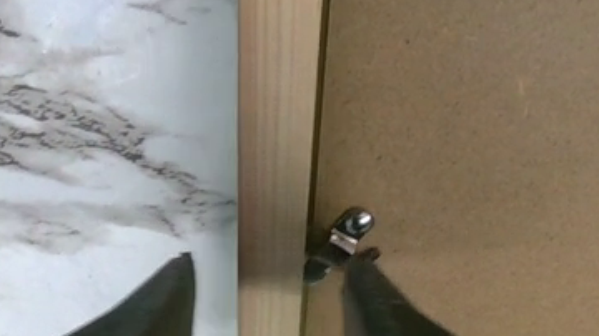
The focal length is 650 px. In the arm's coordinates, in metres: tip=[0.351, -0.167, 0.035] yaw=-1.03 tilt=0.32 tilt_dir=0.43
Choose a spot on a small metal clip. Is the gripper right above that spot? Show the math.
Small metal clip: at (355, 220)
Spot straight below the gripper: (274, 275)
Error right in the picture: about 0.019 m
Error up in the picture: about 0.010 m
Picture right, in the arm's axes = (cos(yaw), sin(yaw)) = (cos(-1.03), sin(-1.03)) = (0.515, -0.857)
Picture up, in the arm's axes = (-sin(yaw), cos(yaw)) = (0.857, 0.515)
Move = error right * picture right + error up * picture up = 0.019 * (0.515, -0.857) + 0.010 * (0.857, 0.515) = (0.018, -0.011) m
Goal = tip + move = (0.351, -0.167) + (0.018, -0.011) = (0.369, -0.178) m
Distance to move = sqrt(0.018^2 + (-0.011)^2) = 0.021 m
Lined up (within 0.02 m)? 0.021 >= 0.02, so no
